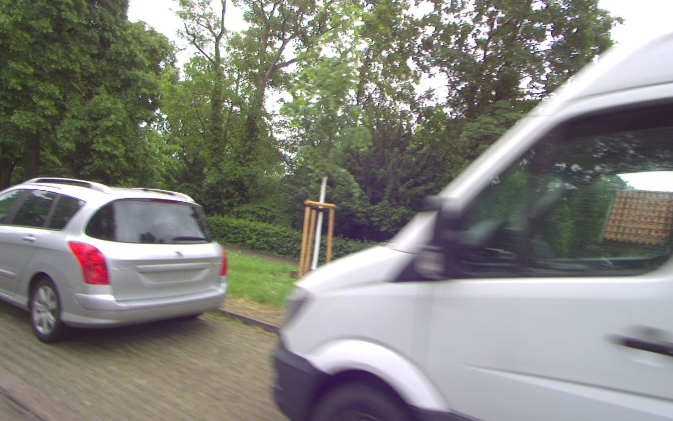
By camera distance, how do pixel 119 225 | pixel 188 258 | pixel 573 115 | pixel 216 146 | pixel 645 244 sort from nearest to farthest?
pixel 645 244 < pixel 573 115 < pixel 119 225 < pixel 188 258 < pixel 216 146

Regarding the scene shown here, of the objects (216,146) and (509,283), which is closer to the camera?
(509,283)

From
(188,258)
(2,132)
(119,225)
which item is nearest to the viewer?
(119,225)

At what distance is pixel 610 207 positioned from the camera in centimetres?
154

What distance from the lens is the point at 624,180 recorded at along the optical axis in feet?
4.91

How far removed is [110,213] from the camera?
4076 mm

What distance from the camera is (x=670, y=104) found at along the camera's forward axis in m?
1.46

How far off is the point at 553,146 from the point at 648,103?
35cm

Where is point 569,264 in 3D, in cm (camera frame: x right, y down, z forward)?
(90, 20, 156)

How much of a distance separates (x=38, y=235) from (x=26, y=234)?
40 cm

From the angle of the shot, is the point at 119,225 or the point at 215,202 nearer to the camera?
the point at 119,225

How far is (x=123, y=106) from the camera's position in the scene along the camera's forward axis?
1713 cm

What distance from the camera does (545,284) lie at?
63.0 inches

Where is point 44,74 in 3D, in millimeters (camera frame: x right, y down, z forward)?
(-10013, -4455, 15535)

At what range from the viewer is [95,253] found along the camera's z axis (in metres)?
4.07

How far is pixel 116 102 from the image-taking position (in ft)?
56.7

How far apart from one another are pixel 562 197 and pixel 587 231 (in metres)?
0.16

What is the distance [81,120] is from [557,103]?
18.0m

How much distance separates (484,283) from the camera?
1736 mm

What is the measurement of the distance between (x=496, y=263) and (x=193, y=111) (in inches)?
1132

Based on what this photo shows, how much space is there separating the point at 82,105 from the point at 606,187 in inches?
731

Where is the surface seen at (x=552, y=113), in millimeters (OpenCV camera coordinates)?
(914, -393, 1737)

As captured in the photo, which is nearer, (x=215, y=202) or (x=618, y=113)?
(x=618, y=113)
